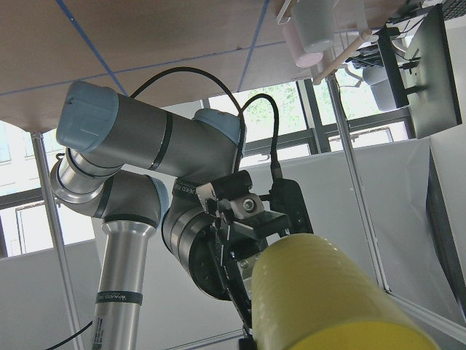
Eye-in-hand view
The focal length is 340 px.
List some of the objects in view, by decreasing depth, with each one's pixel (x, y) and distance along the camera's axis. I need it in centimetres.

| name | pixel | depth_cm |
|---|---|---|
| black computer monitor | [399, 97] | 112.5 |
| black computer monitor | [434, 105] | 99.9 |

